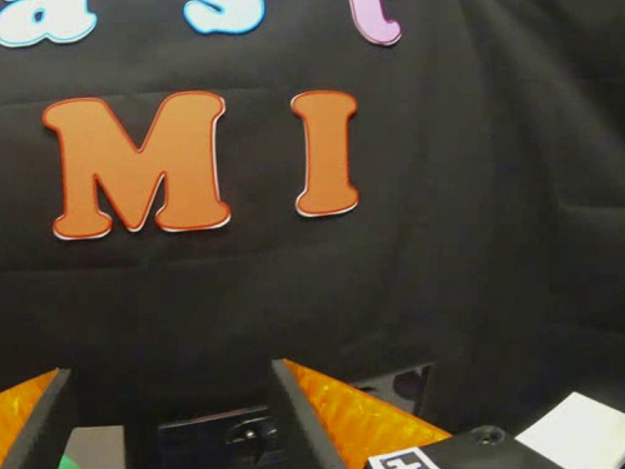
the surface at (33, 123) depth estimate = 26.6 inches
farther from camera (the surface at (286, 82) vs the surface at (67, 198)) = the surface at (286, 82)
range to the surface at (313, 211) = 38.1 inches
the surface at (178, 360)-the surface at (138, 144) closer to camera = the surface at (138, 144)
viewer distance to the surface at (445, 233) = 44.6 inches
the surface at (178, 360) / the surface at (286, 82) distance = 31.2 inches
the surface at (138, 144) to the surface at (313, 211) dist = 17.1 inches
